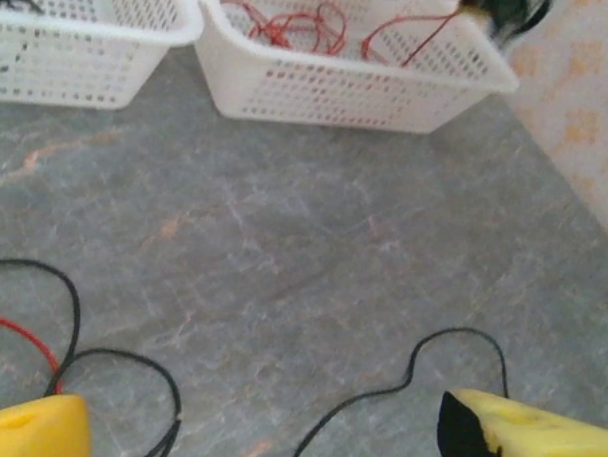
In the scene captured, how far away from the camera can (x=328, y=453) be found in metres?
0.342

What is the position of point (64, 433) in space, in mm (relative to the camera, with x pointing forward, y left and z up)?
(82, 39, -33)

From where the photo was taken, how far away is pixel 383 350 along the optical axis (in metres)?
0.414

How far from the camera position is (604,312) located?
57.5 centimetres

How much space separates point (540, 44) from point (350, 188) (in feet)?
1.618

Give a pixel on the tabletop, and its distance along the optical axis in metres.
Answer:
(301, 236), 0.448 metres

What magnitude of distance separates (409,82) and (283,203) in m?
0.164

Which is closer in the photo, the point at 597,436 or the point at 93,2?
the point at 597,436

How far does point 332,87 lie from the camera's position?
0.476 meters

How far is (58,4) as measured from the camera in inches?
18.94

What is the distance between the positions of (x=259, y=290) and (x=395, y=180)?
0.228 m

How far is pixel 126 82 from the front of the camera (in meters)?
0.400

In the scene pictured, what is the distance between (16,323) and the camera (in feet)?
0.983

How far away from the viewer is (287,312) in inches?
15.51

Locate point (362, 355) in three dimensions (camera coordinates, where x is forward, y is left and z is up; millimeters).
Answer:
(401, -43, -95)

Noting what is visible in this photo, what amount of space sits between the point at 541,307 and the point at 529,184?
0.198m

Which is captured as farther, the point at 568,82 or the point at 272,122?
the point at 568,82

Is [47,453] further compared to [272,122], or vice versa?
[272,122]
